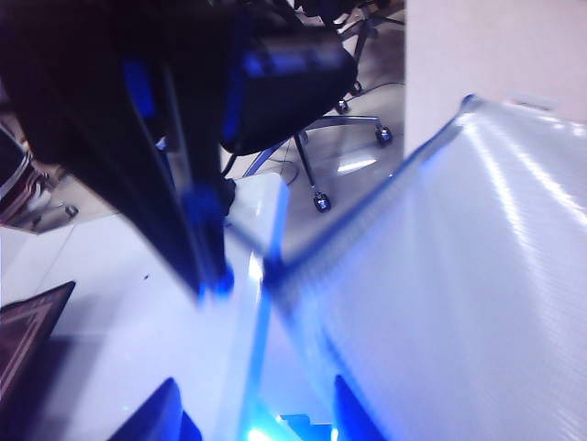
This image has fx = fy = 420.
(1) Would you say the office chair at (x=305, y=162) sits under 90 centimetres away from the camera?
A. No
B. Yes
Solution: A
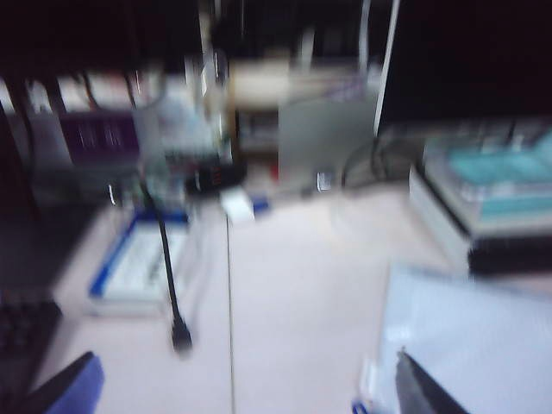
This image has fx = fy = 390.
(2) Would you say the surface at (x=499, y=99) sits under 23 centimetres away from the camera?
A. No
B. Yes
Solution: A
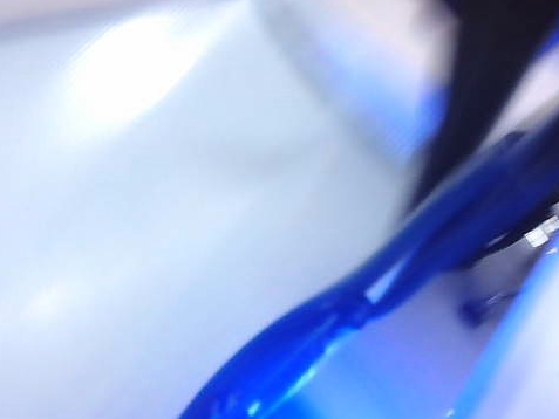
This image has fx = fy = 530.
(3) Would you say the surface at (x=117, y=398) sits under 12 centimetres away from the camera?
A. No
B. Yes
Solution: A
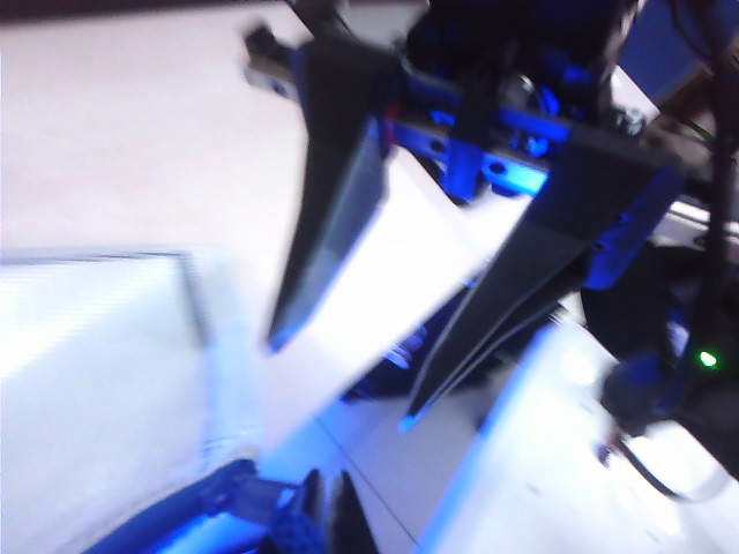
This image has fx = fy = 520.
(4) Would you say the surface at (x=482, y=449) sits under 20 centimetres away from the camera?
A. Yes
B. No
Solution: B
